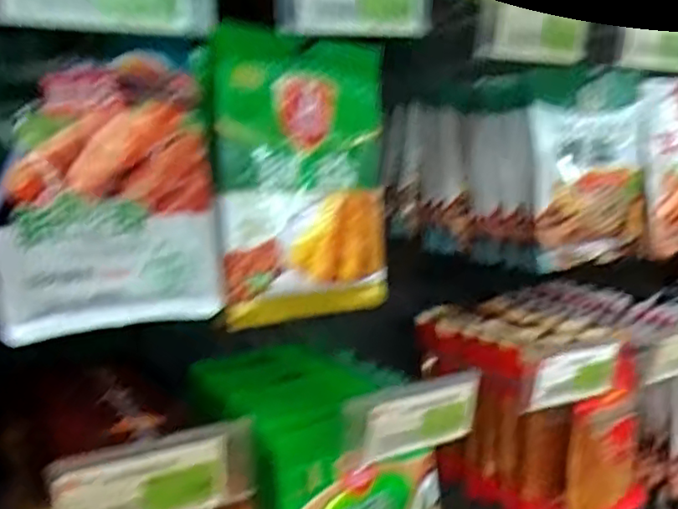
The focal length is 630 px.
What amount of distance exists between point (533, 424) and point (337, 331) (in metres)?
0.31

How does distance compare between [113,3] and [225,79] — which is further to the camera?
[225,79]

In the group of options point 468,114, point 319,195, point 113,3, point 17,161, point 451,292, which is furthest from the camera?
point 451,292

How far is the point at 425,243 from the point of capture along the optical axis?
671 millimetres

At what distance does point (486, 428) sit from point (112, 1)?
57.6 centimetres

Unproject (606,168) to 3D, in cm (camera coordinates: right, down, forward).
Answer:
(24.2, -7.8, 57.4)

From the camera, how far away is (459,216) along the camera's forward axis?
25.46 inches

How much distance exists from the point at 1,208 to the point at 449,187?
425 millimetres

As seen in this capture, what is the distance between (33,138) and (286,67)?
15.6 centimetres

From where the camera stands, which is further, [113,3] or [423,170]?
[423,170]

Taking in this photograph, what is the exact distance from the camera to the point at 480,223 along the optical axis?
0.62 metres

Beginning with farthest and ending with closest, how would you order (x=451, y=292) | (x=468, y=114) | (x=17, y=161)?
1. (x=451, y=292)
2. (x=468, y=114)
3. (x=17, y=161)

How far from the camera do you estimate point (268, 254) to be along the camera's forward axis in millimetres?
401

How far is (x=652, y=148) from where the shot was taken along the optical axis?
2.122ft

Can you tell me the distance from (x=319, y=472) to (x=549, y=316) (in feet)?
1.43

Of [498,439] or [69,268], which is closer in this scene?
[69,268]

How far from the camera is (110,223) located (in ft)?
1.22

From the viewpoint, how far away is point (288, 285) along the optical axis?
1.350 feet

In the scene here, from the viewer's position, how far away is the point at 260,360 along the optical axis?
600 mm

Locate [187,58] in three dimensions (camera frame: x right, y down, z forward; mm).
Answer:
(-89, -115, 372)

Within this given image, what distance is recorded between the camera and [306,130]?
41.6cm

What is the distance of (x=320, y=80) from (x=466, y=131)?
9.99 inches

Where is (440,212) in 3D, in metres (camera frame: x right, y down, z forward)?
(0.105, -0.044, 0.654)
